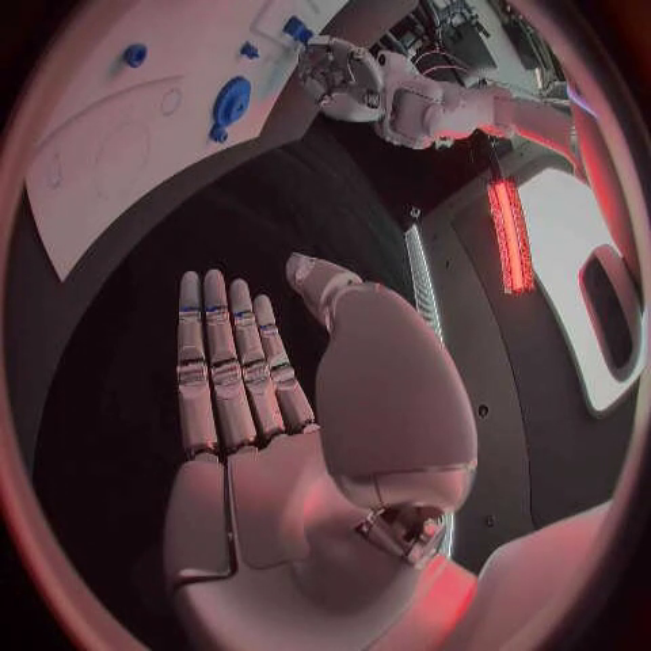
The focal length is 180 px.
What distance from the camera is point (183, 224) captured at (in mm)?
217

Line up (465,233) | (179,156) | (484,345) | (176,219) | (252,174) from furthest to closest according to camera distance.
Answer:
(465,233) > (484,345) > (252,174) > (176,219) > (179,156)

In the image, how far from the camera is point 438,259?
223.1 cm

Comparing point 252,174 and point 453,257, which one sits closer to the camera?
point 252,174

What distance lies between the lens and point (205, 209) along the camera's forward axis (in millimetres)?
251

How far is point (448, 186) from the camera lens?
7.615 ft

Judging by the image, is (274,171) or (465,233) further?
(465,233)

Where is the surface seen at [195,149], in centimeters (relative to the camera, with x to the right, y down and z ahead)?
(-16.6, -18.8, 16.6)

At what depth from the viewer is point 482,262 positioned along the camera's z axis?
5.294ft

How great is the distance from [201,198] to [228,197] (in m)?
0.059

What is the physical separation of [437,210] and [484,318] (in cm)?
195.8

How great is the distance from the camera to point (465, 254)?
1.849 m

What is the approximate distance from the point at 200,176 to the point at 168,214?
0.281ft

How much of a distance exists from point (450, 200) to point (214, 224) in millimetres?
3551

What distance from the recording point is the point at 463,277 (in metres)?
1.801

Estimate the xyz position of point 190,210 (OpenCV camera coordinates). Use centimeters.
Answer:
(-21.0, -14.8, 22.8)

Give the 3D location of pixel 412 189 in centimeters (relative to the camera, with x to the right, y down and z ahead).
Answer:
(155.3, -184.4, 253.1)

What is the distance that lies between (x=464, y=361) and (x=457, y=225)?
5.604ft

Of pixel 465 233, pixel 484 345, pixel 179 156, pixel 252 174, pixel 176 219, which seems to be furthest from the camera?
pixel 465 233

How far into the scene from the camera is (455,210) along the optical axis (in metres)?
2.225

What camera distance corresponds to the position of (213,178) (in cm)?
27.0

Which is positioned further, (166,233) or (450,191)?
(450,191)

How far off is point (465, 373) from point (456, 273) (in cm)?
107.5
